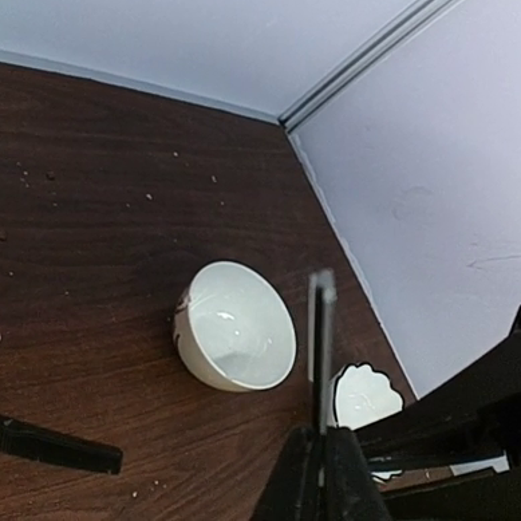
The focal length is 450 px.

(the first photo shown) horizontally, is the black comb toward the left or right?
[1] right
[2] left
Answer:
2
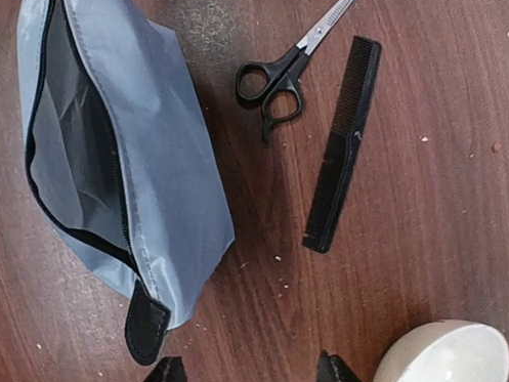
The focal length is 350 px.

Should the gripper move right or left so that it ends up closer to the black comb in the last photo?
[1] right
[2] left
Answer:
1
